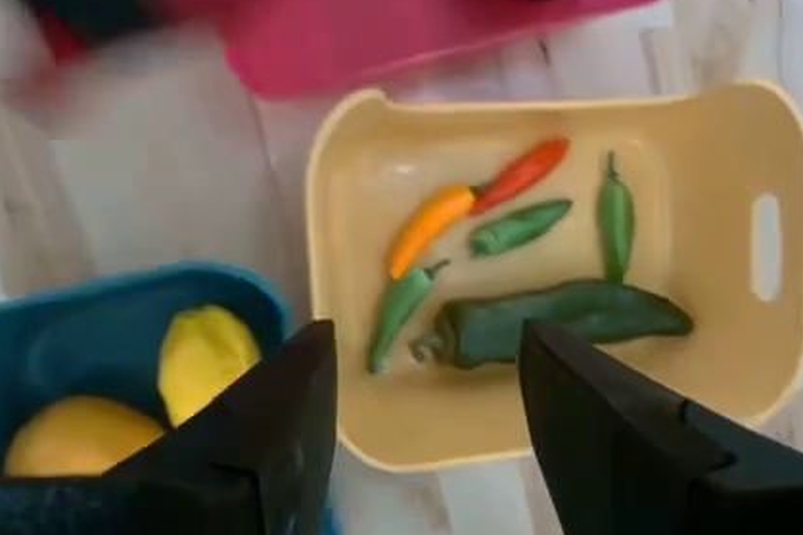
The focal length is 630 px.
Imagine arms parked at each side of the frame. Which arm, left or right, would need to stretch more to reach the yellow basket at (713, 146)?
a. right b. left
b
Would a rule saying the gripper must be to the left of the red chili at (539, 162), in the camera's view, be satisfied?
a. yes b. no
a
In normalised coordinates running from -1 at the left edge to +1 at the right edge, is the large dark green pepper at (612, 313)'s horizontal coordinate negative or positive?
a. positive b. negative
a
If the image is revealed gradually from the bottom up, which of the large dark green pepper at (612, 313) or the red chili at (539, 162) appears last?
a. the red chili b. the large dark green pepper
a
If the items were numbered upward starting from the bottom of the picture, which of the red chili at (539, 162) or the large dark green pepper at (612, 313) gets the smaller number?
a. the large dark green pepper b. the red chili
a
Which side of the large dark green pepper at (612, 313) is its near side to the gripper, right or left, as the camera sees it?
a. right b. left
b
